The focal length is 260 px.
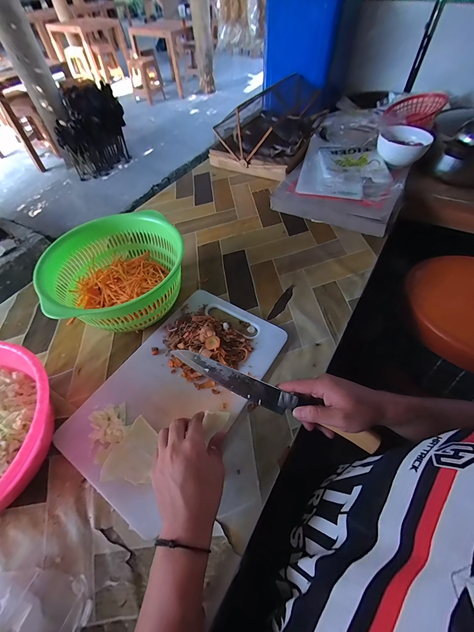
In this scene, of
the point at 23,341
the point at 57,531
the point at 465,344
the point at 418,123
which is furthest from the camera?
the point at 418,123

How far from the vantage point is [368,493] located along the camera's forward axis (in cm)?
25.2

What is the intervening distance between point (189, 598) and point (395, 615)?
16.4cm

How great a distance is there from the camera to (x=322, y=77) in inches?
30.82

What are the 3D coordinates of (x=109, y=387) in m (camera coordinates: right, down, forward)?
(-0.195, 0.110, 0.405)

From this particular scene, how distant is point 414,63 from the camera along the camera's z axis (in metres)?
0.879

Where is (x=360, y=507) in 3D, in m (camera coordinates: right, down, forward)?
(0.115, 0.178, 0.245)

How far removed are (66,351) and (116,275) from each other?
0.156 meters

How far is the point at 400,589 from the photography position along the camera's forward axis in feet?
0.526

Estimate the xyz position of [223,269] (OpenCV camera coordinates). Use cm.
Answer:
(-2.8, -9.8, 55.6)

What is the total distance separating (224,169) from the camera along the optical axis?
807mm

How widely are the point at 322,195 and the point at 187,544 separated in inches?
27.36

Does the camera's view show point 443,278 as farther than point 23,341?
Yes

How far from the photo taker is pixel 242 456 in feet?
1.136

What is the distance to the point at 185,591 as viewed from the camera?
0.731 feet

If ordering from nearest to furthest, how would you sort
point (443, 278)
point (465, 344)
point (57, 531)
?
point (57, 531), point (465, 344), point (443, 278)

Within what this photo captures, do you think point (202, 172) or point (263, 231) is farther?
point (202, 172)

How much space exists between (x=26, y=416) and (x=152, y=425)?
5.98 inches

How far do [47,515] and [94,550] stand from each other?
7.4cm

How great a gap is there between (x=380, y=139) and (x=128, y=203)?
7.303 ft

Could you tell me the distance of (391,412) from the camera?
0.313 meters

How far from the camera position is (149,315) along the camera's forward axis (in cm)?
42.0

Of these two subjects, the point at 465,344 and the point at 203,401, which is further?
the point at 465,344
